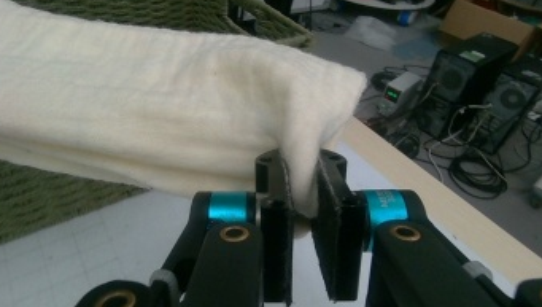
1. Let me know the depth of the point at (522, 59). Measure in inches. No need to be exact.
57in.
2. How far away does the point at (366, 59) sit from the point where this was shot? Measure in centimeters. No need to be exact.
214cm.
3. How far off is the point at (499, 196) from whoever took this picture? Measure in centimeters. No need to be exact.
134cm.
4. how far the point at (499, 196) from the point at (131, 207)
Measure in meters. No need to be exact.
1.45m.
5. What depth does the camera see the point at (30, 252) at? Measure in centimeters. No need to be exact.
26cm.
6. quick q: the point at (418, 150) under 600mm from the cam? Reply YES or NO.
NO.
